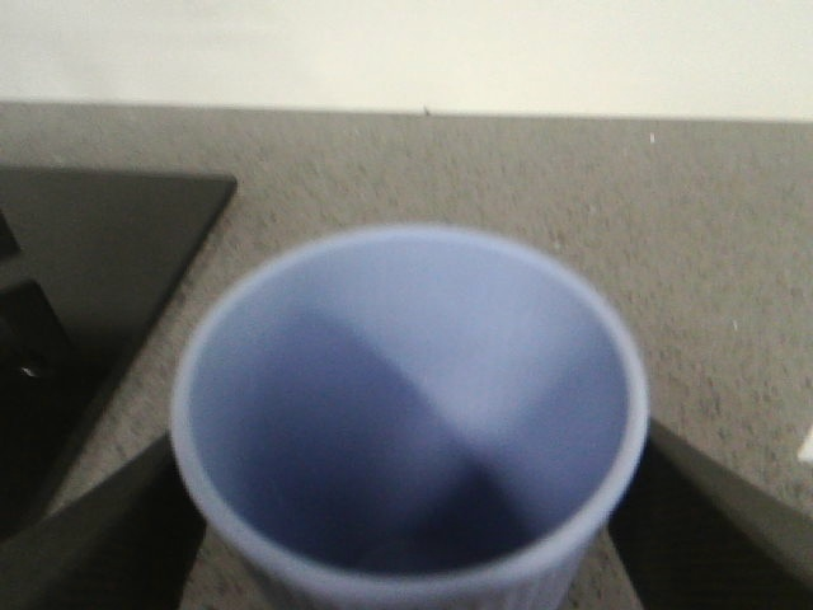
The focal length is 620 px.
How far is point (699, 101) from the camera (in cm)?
42.0
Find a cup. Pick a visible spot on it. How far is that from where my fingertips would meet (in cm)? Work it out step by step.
Where the fingertips would meet: pixel (414, 460), depth ~ 11.7 cm
Cup: pixel (408, 426), depth ~ 14.8 cm
Forward = object depth - fingertip depth = 14.8 - 11.7 = 3.1 cm
Right of the fingertips ~ -0.1 cm
Down from the fingertips ~ 0.0 cm
Total distance = sqrt(forward**2 + right**2 + down**2) = sqrt(3.1**2 + (-0.1)**2 + 0.0**2) = 3.1 cm
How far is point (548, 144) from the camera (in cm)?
39.8
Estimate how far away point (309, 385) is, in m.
0.12
